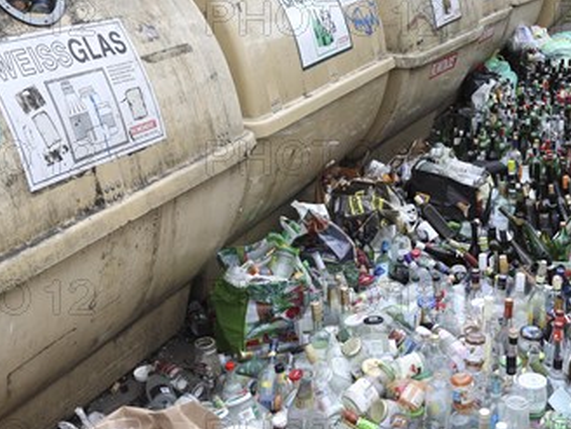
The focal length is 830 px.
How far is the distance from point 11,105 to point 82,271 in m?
0.69

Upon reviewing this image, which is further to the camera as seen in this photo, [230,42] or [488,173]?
[488,173]

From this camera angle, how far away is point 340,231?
4898 mm

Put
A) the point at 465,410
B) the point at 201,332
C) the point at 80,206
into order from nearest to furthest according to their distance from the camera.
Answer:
the point at 80,206 → the point at 465,410 → the point at 201,332

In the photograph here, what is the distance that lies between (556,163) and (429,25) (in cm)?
149

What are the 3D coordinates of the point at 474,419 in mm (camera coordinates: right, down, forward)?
(842, 914, 3658)

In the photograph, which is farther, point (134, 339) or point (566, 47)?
point (566, 47)

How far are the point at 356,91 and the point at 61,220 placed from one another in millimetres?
2709

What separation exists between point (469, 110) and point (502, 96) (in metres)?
0.44

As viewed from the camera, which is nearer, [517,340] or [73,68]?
[73,68]

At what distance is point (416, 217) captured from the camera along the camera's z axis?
5.40m

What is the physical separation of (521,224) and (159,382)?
2.68 metres

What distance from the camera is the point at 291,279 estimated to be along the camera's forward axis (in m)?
4.37

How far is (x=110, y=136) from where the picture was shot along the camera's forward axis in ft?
10.7

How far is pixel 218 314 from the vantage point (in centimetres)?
432

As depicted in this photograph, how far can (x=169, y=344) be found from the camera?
4.56 meters

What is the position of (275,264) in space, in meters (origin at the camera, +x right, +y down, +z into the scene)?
(-0.05, 0.26, 4.48)

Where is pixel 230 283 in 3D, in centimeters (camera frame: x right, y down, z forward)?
(-27, 35, 425)

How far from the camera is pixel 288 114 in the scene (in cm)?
441

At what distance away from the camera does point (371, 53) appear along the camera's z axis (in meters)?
5.55

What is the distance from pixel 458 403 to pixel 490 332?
696mm

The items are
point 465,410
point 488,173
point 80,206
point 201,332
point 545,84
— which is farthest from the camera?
point 545,84

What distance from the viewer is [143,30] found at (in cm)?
357
